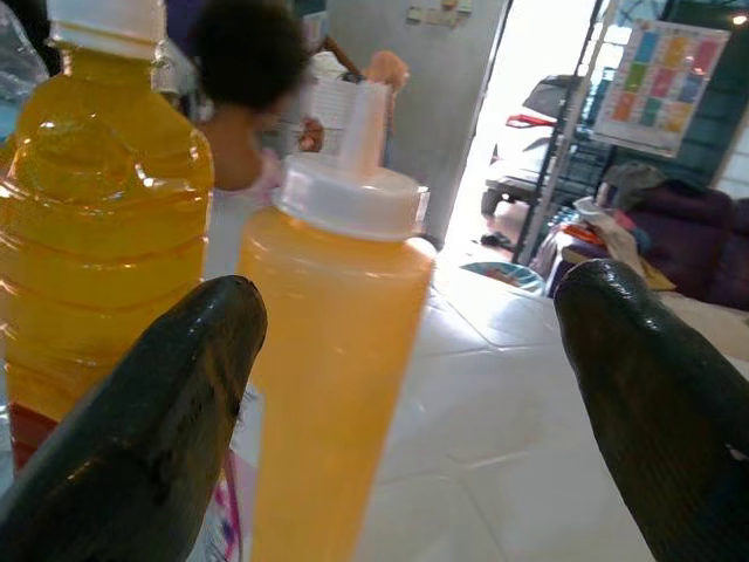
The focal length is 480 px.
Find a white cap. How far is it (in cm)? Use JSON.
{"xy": [342, 193], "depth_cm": 11.6}
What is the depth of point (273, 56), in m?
0.851
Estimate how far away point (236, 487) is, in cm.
13.6
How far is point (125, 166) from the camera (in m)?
0.132
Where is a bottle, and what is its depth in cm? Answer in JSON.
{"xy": [105, 196], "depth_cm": 13.0}
